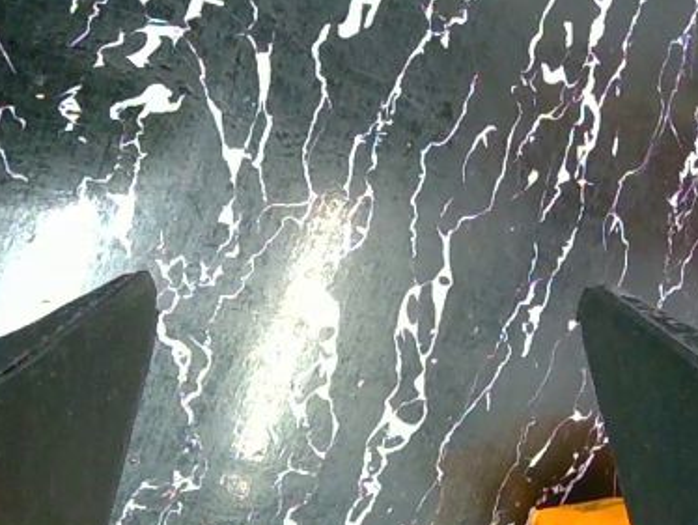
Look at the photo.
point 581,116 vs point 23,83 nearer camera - point 23,83
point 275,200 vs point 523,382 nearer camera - point 275,200
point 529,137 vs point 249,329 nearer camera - point 249,329
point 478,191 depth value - 32 cm
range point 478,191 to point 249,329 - 12 cm
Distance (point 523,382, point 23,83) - 27 cm
